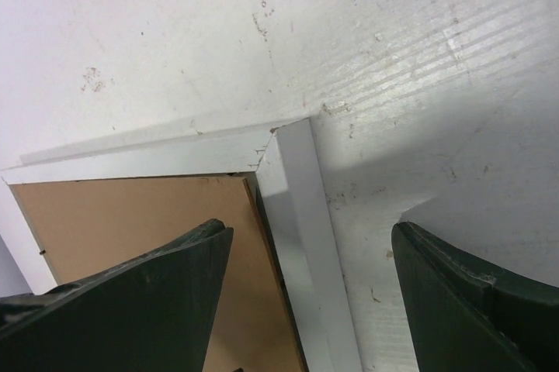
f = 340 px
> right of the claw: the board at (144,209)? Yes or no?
no
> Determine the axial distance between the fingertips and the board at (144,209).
approx. 5.2 centimetres
